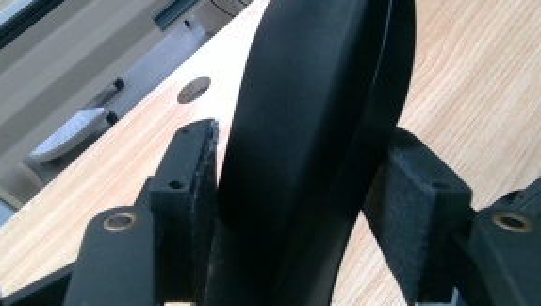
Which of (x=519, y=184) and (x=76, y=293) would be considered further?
(x=519, y=184)

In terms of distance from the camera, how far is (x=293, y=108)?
83 mm

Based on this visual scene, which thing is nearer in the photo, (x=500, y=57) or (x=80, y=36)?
(x=500, y=57)

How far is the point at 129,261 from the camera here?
0.196 ft

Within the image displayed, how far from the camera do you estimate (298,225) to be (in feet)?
0.273

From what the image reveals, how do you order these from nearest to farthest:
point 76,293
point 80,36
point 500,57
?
point 76,293 < point 500,57 < point 80,36

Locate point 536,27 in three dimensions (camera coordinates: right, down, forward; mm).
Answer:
(205, -97, 321)

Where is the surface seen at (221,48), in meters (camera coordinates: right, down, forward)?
(-0.068, -0.144, 0.554)

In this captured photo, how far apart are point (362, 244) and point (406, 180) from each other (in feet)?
0.637

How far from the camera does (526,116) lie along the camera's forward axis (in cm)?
27.4

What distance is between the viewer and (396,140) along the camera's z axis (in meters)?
0.094

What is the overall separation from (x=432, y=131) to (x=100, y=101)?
213.1cm

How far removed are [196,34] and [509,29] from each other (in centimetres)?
201.8

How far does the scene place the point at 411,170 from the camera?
82 mm

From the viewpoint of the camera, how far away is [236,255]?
0.092m

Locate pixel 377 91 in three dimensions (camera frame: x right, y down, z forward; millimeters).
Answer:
(21, -12, 80)

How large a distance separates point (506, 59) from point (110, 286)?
0.339 metres

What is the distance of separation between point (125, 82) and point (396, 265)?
229.3 cm

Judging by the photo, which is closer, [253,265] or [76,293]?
[76,293]

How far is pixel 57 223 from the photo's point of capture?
0.446 meters

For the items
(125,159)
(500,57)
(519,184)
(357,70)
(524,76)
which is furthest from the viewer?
(125,159)

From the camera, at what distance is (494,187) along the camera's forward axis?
0.830 ft
